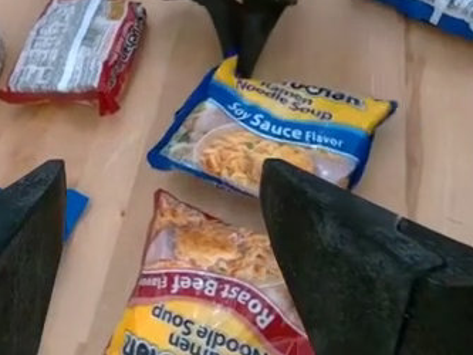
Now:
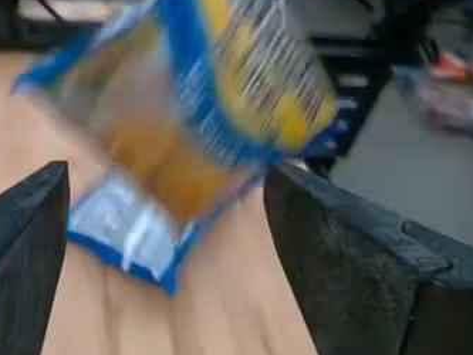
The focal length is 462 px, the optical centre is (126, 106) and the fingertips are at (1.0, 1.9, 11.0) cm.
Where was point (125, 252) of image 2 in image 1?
[437, 4]
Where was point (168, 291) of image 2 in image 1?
out of view
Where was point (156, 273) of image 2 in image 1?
out of view
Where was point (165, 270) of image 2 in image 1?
out of view
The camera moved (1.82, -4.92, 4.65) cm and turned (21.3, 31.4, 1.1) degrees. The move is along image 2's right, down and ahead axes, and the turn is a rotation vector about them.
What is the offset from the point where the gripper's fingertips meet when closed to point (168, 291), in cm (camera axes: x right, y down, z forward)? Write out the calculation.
In image 1: out of view, so can't triangulate
Estimated depth ≈ 34.8 cm
Right of the camera = (x - centre x) * depth / focal length = (168 - 126) * 34.8 / 462 = 3.2 cm
Down from the camera = (y - centre y) * depth / focal length = (291 - 106) * 34.8 / 462 = 13.9 cm
From the fingertips = (right, down, depth) - fingertips = (3.2, 13.9, 34.8) - (1.0, 1.9, 11.0) = (2.2, 12.0, 23.8) cm
Would the fingertips close on that exact spot? no
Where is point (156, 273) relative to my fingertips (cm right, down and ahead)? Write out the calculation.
In image 1: out of view, so can't triangulate
Estimated depth ≈ 35.2 cm
Right of the camera = (x - centre x) * depth / focal length = (156 - 126) * 35.2 / 462 = 2.3 cm
Down from the camera = (y - centre y) * depth / focal length = (273 - 106) * 35.2 / 462 = 12.7 cm
From the fingertips = (right, down, depth) - fingertips = (2.3, 12.7, 35.2) - (1.0, 1.9, 11.0) = (1.3, 10.8, 24.2) cm
Would the fingertips close on that exact spot? no
